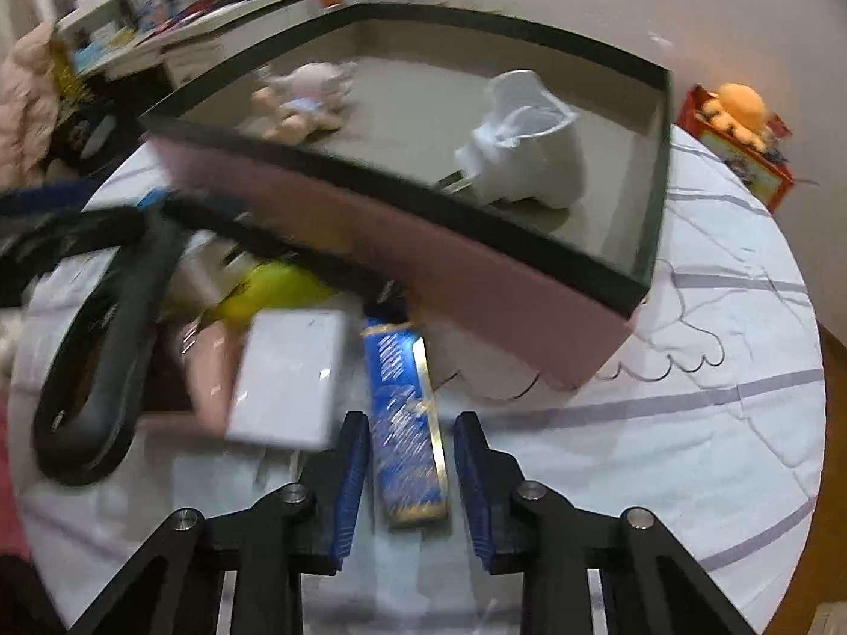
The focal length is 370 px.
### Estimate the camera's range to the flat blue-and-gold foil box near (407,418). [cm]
11.3 cm

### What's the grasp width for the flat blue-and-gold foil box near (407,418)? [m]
0.021 m

